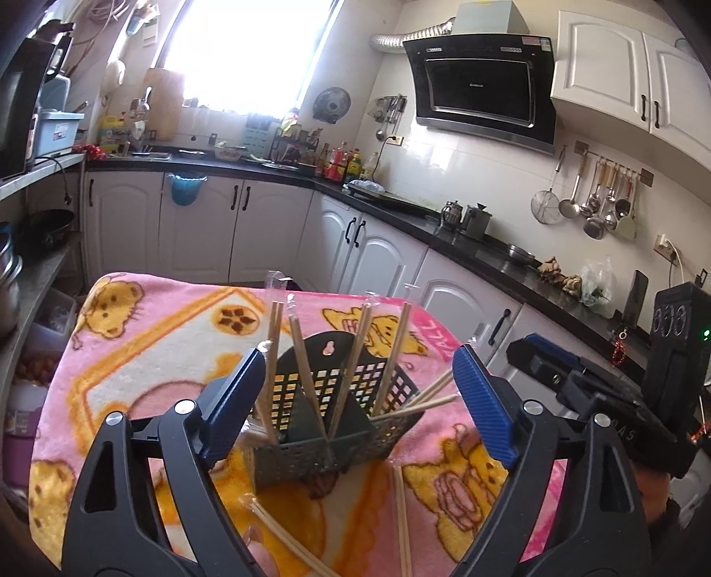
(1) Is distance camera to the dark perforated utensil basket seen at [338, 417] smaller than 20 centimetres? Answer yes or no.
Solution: No
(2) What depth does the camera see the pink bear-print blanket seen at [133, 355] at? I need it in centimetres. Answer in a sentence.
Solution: The distance between the lens and the pink bear-print blanket seen at [133, 355] is 29.5 centimetres.
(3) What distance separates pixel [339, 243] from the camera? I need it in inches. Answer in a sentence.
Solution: Pixel [339, 243] is at a depth of 52.6 inches.
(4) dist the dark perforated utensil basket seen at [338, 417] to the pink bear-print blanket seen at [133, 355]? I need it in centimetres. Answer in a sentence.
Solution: The pink bear-print blanket seen at [133, 355] lies at a distance from the dark perforated utensil basket seen at [338, 417] of about 31.1 centimetres.
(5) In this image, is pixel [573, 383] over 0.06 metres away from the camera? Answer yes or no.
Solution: Yes
